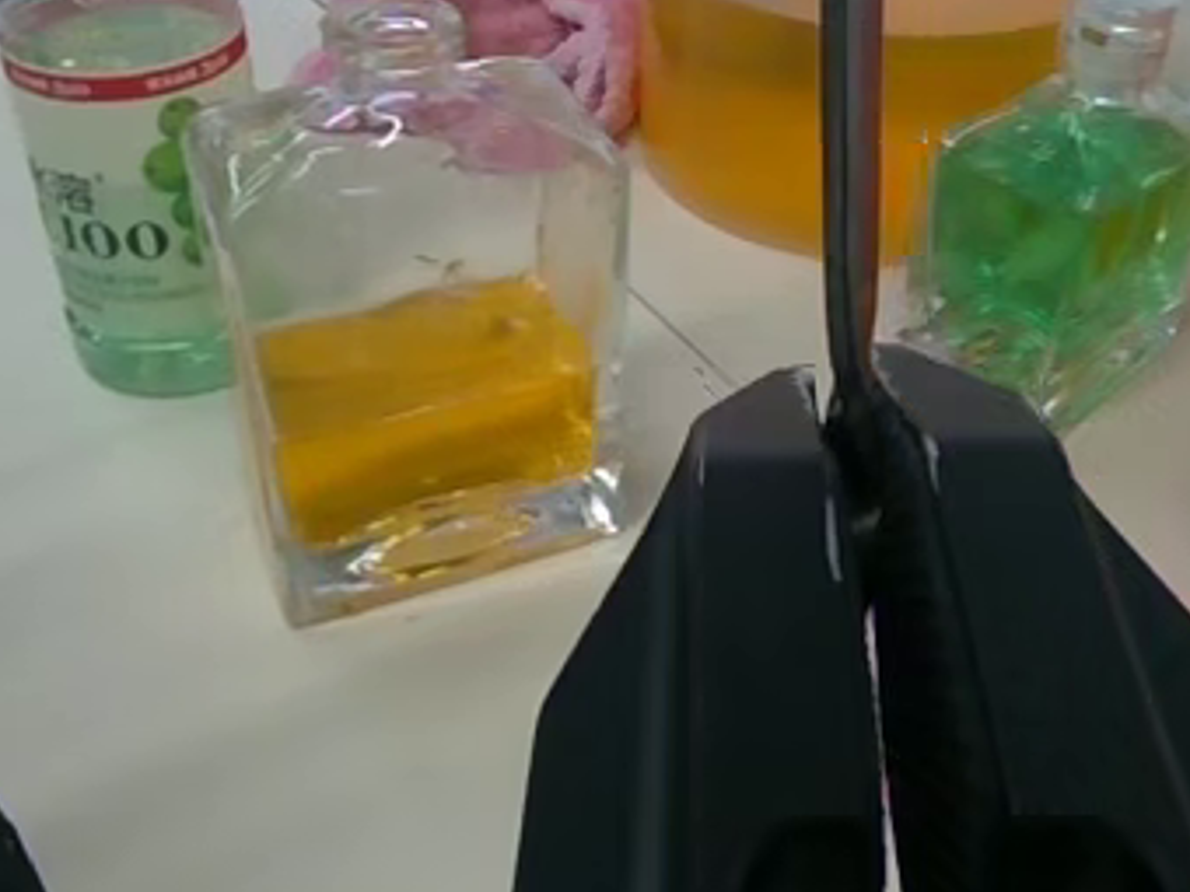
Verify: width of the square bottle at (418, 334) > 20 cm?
nope
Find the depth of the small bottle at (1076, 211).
approximately 38.5 cm
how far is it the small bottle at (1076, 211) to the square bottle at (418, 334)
approximately 18.6 cm
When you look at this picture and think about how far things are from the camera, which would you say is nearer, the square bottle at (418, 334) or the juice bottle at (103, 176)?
the square bottle
